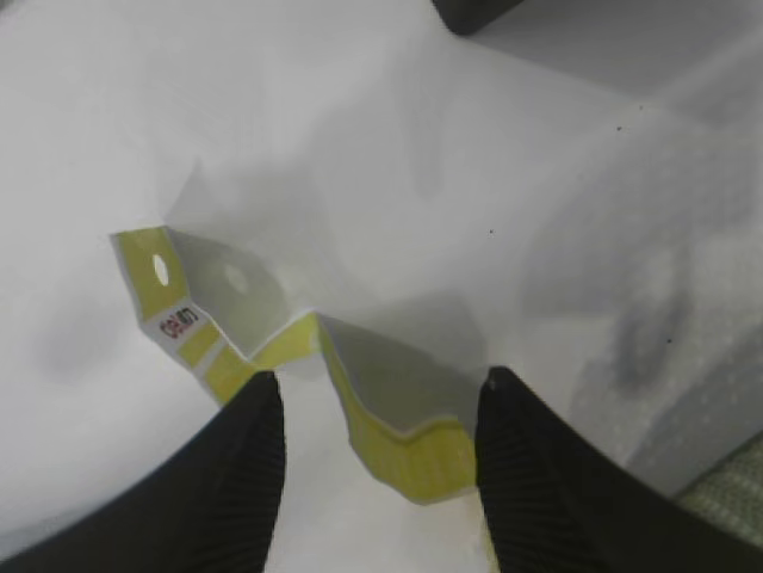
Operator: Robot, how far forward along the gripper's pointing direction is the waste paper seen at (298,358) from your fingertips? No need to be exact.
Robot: Estimated 4 cm.
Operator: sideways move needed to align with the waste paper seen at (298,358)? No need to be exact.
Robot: From here, 2 cm left.
